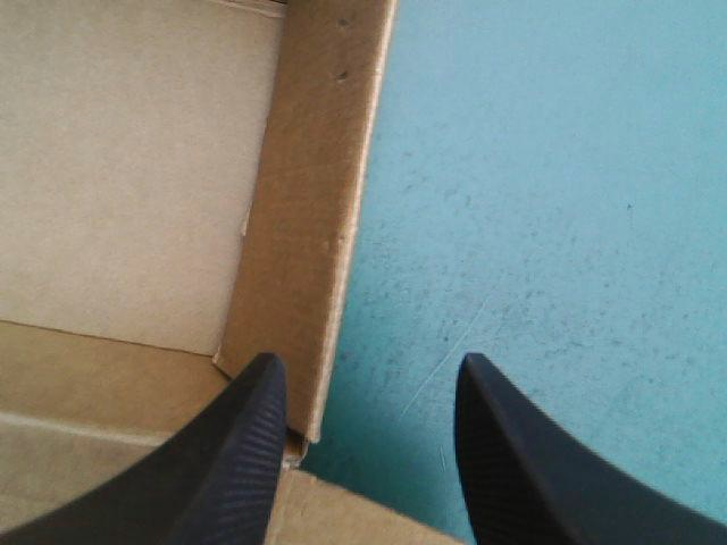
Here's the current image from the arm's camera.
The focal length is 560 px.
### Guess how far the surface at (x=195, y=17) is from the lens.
0.285 m.

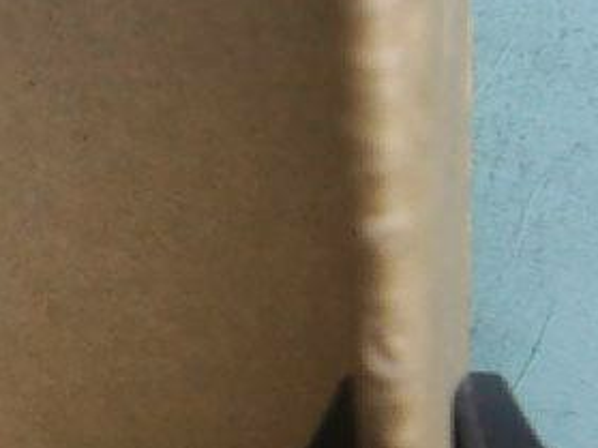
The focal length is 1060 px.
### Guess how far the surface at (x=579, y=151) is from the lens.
0.404 m.

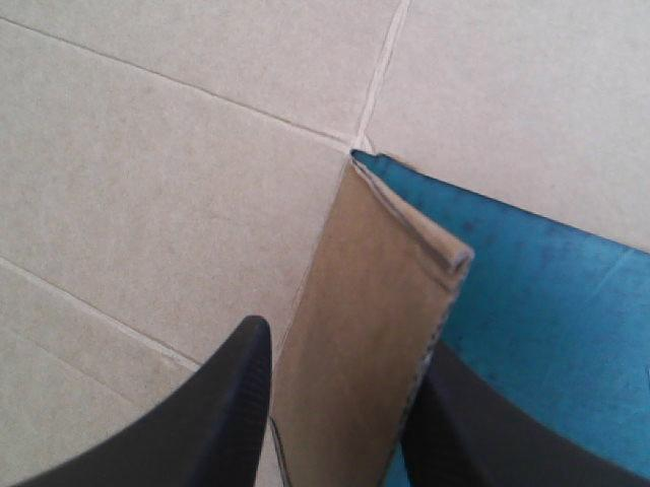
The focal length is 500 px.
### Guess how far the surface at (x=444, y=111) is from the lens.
0.160 m.

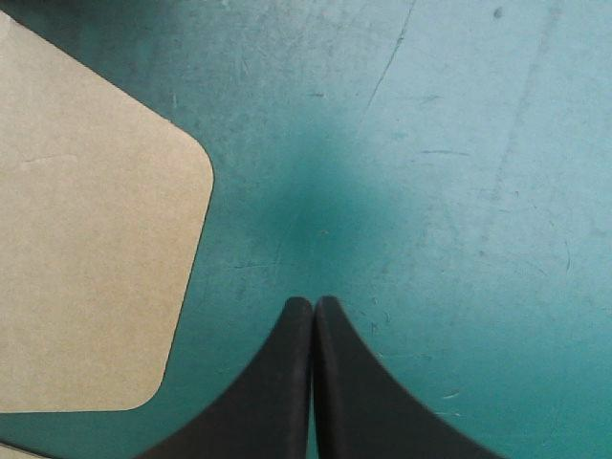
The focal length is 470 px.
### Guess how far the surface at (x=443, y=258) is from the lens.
0.195 m.

